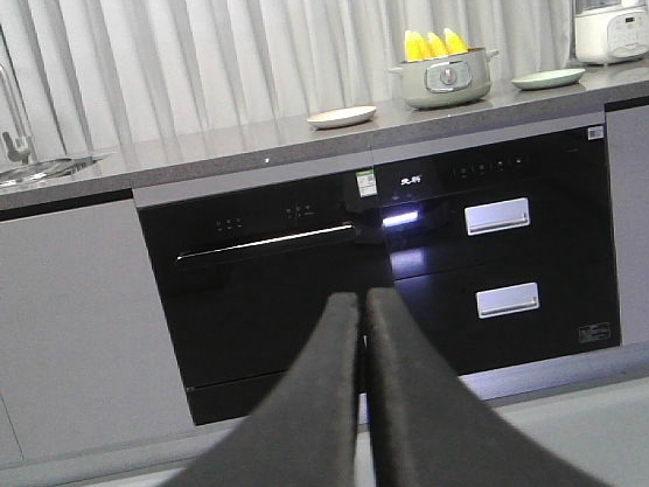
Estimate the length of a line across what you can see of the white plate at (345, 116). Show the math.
Actual size ≈ 17.2 cm
Edge pixels: (310, 123), (373, 111)
Apparent size = sqrt((373 - 310)^2 + (123 - 111)^2) = 64 px
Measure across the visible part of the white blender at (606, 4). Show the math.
Actual size ≈ 22.5 cm
Edge pixels: (574, 6), (644, 2)
Apparent size = sqrt((644 - 574)^2 + (6 - 2)^2) = 70 px
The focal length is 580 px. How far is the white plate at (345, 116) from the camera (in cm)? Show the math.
Depth = focal length * actual size / apparent size = 580 * 17.2 / 64 = 155.9 cm
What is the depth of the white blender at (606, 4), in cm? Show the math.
Depth = focal length * actual size / apparent size = 580 * 22.5 / 70 = 186.4 cm
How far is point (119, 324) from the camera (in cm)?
147.4
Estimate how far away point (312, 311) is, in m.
1.52
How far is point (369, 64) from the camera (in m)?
2.01
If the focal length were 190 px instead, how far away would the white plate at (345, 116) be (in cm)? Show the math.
Depth = focal length * actual size / apparent size = 190 * 17.2 / 64 = 51.1 cm
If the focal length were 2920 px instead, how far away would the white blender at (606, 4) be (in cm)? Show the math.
Depth = focal length * actual size / apparent size = 2920 * 22.5 / 70 = 938.6 cm
